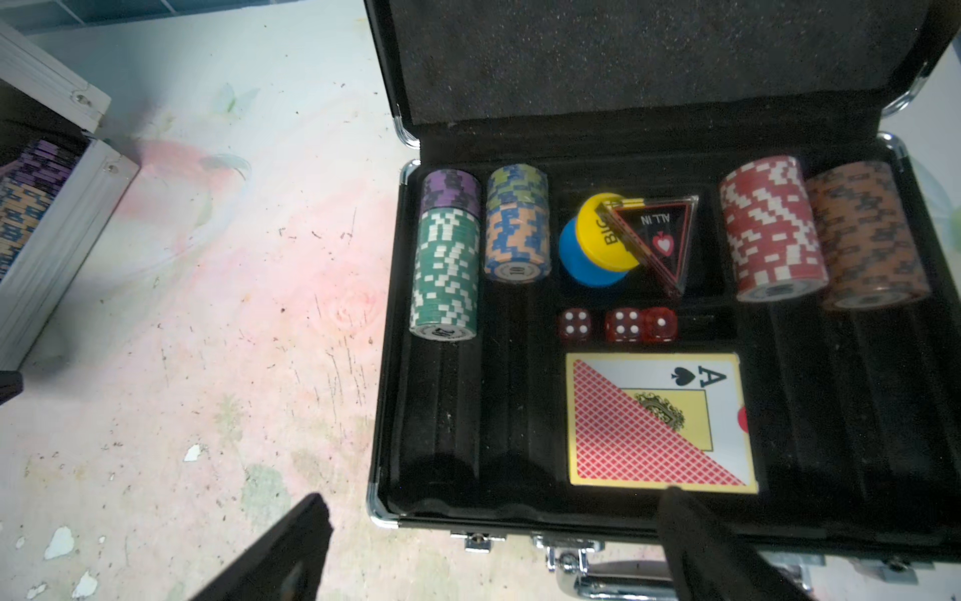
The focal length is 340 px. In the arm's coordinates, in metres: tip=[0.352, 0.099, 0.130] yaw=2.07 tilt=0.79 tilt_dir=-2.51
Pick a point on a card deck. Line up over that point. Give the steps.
Card deck: pixel (660, 421)
Where the gripper would land: (512, 462)
Offset right in the picture ≈ 0.078 m
Offset up in the picture ≈ 0.021 m
Picture right, in the arm's axes = (cos(yaw), sin(yaw)) = (cos(2.07), sin(2.07)) = (-0.479, 0.878)
Picture up, in the arm's axes = (-sin(yaw), cos(yaw)) = (-0.878, -0.479)
Move = offset right × picture right + offset up × picture up = 0.078 × (-0.479, 0.878) + 0.021 × (-0.878, -0.479) = (-0.056, 0.058) m
New position = tip + move = (0.352, 0.099) + (-0.056, 0.058) = (0.296, 0.157) m
Distance to move = √((-0.056)² + 0.058²) = 0.081 m
Lined up already (within 0.02 m)? 0.081 ≥ 0.02, so no
